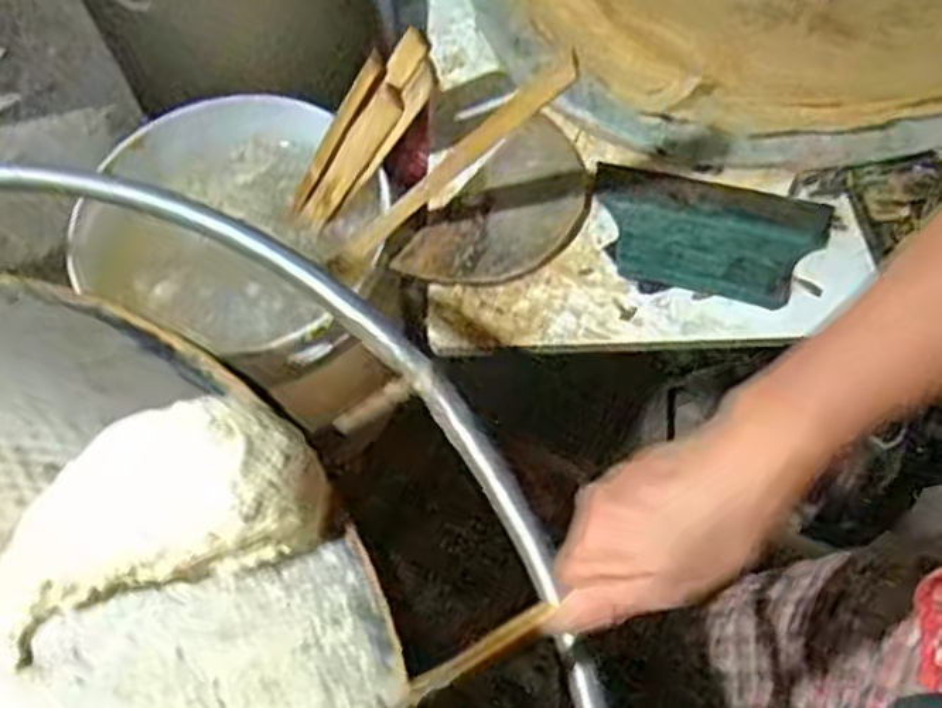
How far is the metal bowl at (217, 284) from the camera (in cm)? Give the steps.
Edge pixels: (73, 206), (331, 324)
Real size ~ 26.7 cm
Size in pixels = sqrt((331 - 73)**2 + (324 - 206)**2) = 284 px
Focal length ~ 900 px
Depth = focal length * real size / size in pixels = 900 * 26.7 / 284 = 84.6 cm
